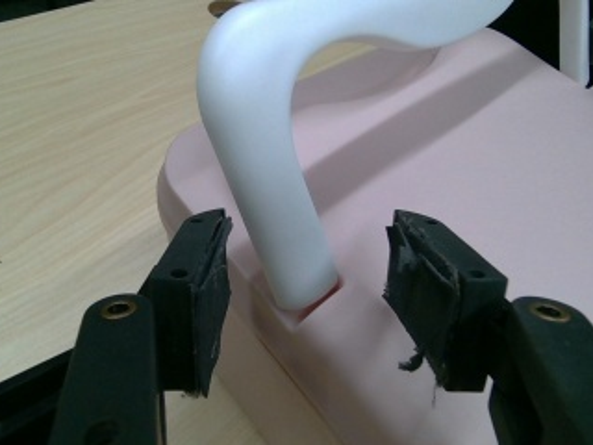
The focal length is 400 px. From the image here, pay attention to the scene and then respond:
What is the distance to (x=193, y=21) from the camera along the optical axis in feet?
1.472

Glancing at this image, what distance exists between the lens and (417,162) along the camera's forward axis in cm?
16.2

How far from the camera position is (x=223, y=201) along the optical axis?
0.424 ft

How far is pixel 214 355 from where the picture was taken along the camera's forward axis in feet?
0.281

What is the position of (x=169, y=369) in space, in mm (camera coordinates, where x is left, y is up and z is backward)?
(24, -28, -75)

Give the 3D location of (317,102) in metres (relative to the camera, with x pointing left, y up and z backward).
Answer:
(-0.009, 0.051, -0.174)

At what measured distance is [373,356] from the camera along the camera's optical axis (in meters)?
0.095

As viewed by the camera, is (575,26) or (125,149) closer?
(575,26)

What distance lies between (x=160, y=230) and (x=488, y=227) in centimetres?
22.0

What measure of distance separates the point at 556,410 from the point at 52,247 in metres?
0.290

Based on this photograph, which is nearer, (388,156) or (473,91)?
(388,156)

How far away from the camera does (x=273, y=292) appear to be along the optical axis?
0.095 meters

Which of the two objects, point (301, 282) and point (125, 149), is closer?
point (301, 282)

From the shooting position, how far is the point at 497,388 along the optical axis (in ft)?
0.240

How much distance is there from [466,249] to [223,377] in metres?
0.180

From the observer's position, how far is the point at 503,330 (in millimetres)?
72

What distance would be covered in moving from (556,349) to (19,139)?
0.370m
